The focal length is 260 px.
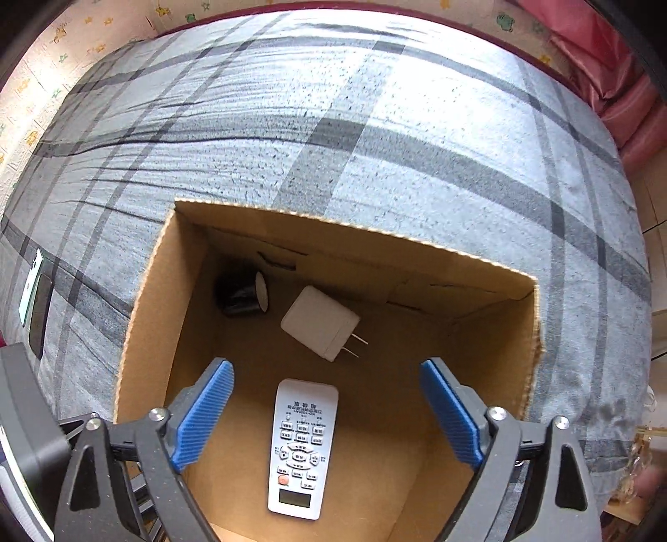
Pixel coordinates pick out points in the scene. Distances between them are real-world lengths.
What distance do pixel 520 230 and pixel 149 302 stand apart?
13.59 inches

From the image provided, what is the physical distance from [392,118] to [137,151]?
409mm

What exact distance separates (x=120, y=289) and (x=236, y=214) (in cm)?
23.9

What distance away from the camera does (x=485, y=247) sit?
225 millimetres

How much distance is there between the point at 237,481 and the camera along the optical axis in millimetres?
182

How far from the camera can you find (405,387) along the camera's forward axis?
7.82 inches

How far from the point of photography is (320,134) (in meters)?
0.266

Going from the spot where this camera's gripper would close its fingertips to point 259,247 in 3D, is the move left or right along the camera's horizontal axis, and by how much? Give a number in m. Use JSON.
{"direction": "left", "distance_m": 0.047}

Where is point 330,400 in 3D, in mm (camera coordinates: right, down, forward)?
(1, 82, 179)

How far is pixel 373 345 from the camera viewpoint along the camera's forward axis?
0.209m

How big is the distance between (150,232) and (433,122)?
38.8cm

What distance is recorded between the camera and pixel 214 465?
187mm

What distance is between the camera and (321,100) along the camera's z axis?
282mm

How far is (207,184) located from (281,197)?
102mm

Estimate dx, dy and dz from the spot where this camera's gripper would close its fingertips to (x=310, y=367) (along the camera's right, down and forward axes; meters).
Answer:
(-0.017, 0.028, 0.078)

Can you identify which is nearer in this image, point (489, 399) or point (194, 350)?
point (489, 399)

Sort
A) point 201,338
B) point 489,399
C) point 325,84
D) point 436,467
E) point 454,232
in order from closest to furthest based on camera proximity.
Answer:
point 489,399 < point 436,467 < point 201,338 < point 454,232 < point 325,84

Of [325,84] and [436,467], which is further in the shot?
[325,84]

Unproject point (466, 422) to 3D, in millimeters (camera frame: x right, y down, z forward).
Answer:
(45, 43, 67)

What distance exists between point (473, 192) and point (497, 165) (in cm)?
7.3

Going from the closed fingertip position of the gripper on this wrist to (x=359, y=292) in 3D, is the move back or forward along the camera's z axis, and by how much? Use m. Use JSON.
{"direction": "forward", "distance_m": 0.071}

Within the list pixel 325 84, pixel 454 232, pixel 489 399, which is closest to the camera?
pixel 489 399

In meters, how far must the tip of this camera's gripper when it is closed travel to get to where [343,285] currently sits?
0.076

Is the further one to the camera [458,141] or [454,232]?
[458,141]

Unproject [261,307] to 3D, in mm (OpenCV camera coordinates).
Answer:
(-53, 14, 197)

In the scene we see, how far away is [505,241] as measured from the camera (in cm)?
22.5

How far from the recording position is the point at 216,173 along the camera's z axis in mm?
266
